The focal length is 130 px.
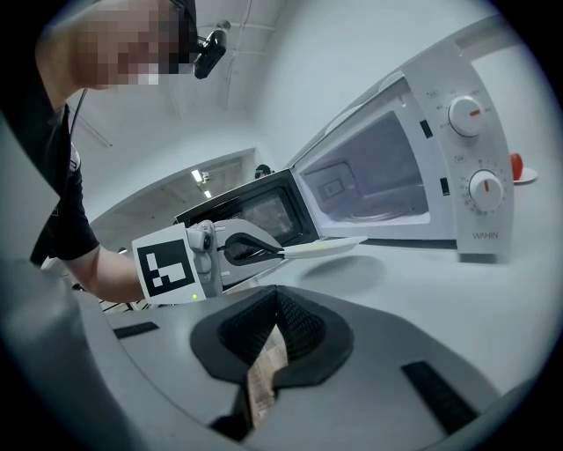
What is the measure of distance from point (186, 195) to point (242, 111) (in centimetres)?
332.0

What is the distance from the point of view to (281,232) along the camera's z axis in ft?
1.284

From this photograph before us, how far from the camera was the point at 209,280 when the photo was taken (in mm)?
151

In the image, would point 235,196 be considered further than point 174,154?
No

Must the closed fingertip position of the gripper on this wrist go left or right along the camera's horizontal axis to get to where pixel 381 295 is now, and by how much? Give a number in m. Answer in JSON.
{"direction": "right", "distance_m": 0.147}

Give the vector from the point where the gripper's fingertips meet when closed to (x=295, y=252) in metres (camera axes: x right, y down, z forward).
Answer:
(0.030, -0.005, 0.102)

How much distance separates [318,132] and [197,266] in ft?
5.596

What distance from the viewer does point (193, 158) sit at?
6.319 ft

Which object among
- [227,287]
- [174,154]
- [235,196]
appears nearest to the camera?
[227,287]

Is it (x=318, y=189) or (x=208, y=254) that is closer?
(x=208, y=254)

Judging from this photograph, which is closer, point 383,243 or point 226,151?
point 383,243

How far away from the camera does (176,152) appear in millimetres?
1806

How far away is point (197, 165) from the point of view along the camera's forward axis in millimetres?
1977

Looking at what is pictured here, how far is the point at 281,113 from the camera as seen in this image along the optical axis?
1594mm

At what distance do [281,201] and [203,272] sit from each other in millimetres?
290

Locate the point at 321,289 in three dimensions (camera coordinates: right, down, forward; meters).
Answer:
(0.074, 0.120, 0.219)

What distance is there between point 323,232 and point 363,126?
30.0cm

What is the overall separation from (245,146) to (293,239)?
250.8 centimetres

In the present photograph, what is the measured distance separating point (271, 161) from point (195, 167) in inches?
54.36

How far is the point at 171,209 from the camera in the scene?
376.2cm

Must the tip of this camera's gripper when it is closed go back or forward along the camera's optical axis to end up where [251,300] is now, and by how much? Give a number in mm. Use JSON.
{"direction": "back", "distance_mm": 24}

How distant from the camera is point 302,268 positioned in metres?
0.321

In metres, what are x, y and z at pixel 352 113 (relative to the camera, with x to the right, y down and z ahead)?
(0.120, -0.183, 0.170)

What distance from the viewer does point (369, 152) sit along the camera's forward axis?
0.384 m

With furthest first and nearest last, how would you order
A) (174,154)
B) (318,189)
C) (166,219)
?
(166,219), (174,154), (318,189)

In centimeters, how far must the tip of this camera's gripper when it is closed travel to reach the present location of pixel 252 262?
9.3

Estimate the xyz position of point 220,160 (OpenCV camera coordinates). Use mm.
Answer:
(-1127, -1156, 2248)
